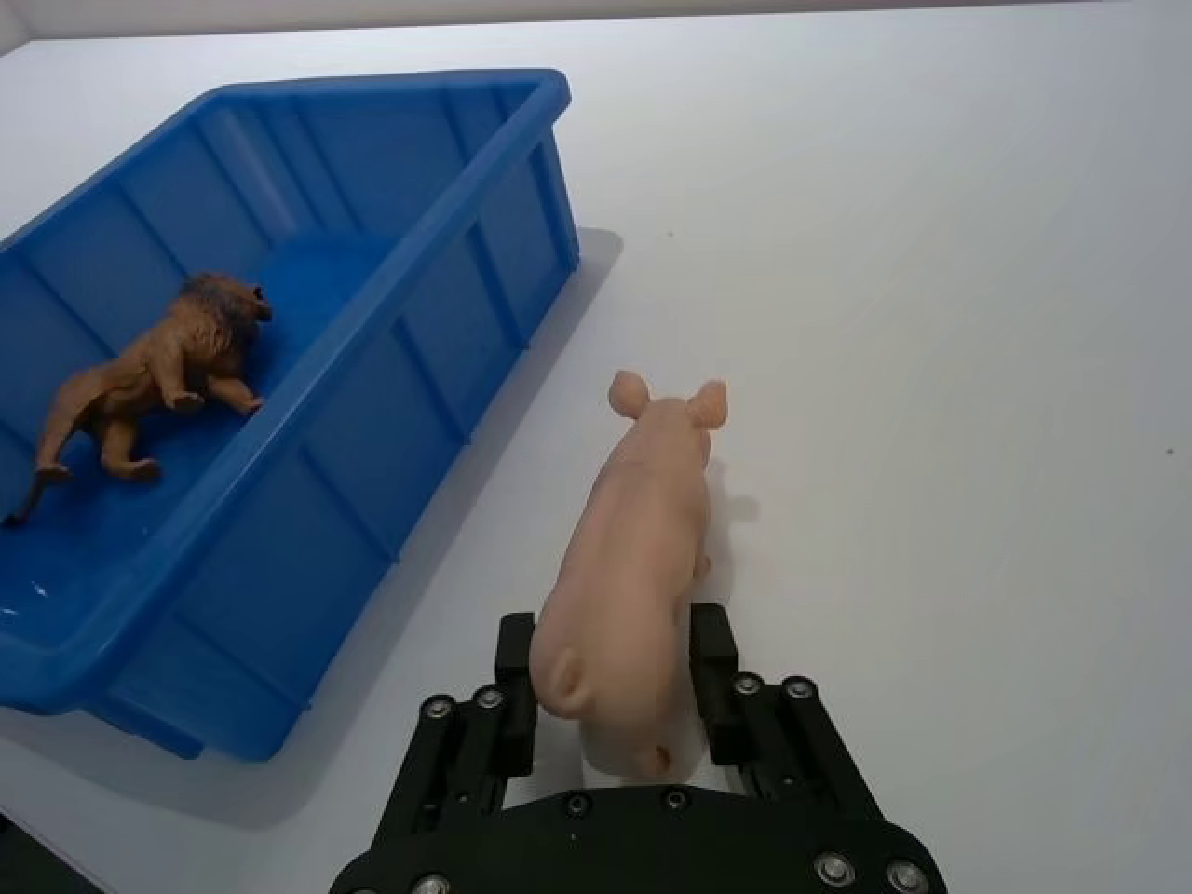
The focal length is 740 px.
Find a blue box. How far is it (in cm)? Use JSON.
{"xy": [380, 434], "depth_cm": 20.3}
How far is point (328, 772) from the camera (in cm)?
18.3
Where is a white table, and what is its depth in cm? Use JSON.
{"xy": [932, 282], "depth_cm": 25.6}
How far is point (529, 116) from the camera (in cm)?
24.2
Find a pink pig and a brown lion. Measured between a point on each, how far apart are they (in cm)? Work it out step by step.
Pink pig: pixel (643, 529), depth ≈ 16.4 cm
Brown lion: pixel (149, 373), depth ≈ 26.1 cm
Offset across the image ≈ 17.6 cm
Depth offset = 26.1 − 16.4 = 9.7 cm
Distance = √(offset across the image² + depth offset²) = √(17.6² + 9.7²) = 20.1 cm
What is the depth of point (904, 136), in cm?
31.6
